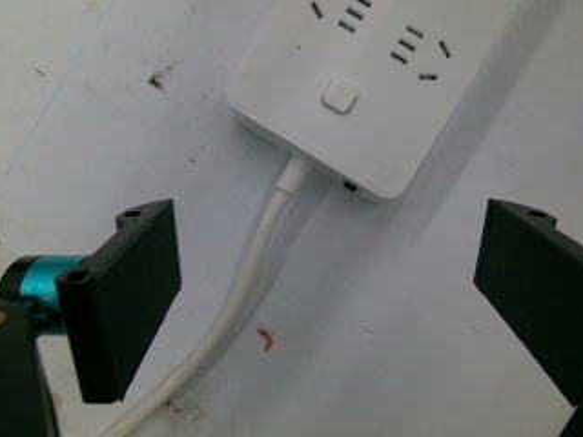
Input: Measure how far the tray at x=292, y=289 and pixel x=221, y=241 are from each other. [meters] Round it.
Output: I don't see any tray in this image.
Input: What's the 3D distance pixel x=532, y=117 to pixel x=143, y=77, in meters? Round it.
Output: 0.19 meters.
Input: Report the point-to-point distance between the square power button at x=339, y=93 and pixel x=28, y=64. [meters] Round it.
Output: 0.16 meters.
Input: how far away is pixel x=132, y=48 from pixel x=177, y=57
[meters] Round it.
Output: 0.02 meters.
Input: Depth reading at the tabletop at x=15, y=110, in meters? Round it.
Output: 0.20 meters.
